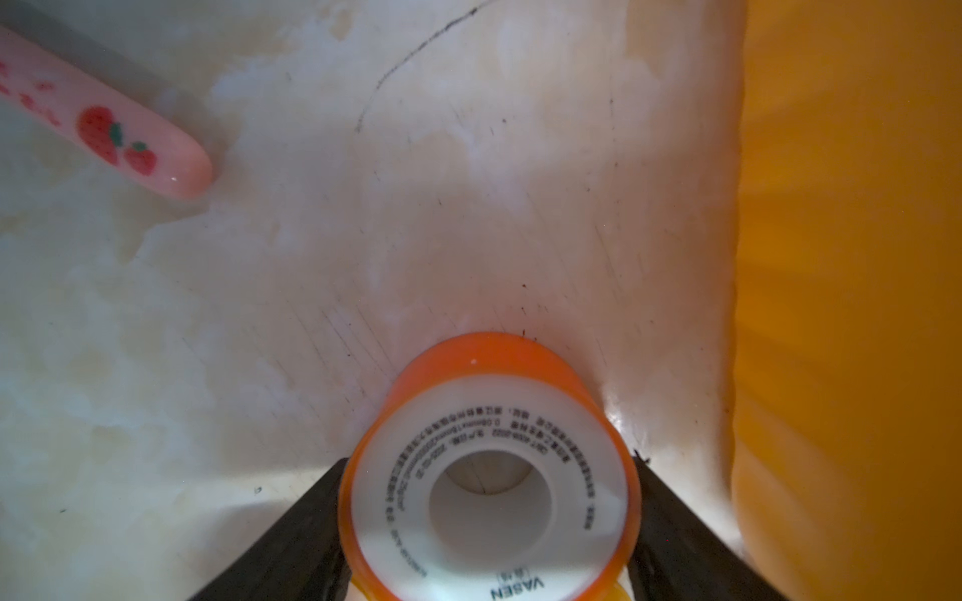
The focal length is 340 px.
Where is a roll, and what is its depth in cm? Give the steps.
Position in the image: (489, 399)
Opposite edges: (346, 467), (634, 467)
Apparent span = 634 − 346 = 288 px
Real span ≈ 6.1 cm
Depth = focal length × real span / apparent span = 340 × 6.1 / 288 = 7.2 cm
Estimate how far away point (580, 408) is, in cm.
6.9
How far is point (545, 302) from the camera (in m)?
0.093
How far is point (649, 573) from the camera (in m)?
0.079
